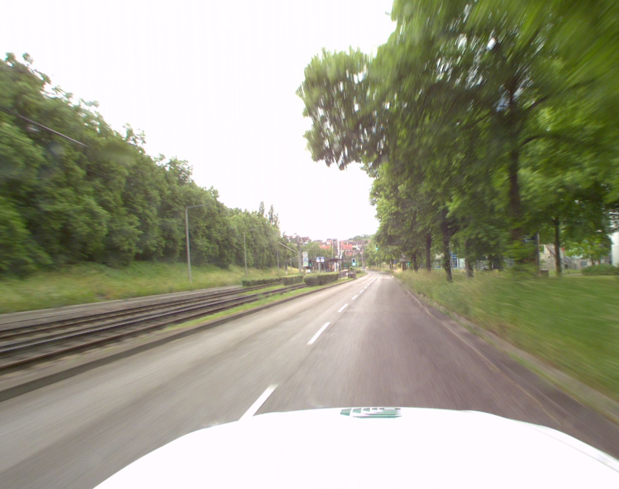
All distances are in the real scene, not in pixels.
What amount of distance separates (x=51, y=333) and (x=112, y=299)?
74.9ft

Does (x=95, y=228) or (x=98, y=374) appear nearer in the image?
(x=98, y=374)

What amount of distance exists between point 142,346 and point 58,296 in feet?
82.4

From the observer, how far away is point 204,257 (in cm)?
6620

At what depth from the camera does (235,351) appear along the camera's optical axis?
767 cm

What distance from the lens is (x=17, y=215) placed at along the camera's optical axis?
29084mm

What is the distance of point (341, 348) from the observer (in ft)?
24.2

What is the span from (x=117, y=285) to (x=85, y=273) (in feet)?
8.57

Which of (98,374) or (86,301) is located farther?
(86,301)

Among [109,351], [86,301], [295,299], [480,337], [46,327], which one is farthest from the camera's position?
[86,301]

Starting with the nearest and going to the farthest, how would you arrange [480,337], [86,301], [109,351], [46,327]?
[480,337], [109,351], [46,327], [86,301]

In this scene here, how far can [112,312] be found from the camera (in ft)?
62.3

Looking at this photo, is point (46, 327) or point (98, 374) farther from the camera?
point (46, 327)

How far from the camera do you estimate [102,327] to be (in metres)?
13.9

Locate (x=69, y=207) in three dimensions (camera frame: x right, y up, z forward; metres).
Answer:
(-19.44, 2.88, 34.69)

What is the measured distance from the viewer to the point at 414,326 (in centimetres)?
980

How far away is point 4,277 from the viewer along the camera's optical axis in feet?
94.8

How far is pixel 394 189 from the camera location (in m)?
16.6

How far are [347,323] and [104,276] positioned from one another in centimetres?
3464

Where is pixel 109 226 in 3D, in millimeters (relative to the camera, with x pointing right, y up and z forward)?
(-19779, 1635, 41605)

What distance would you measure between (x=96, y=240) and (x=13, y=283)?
772 cm

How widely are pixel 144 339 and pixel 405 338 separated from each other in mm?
6210

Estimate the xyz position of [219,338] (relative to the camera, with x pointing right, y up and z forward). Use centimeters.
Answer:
(-206, -224, 920)
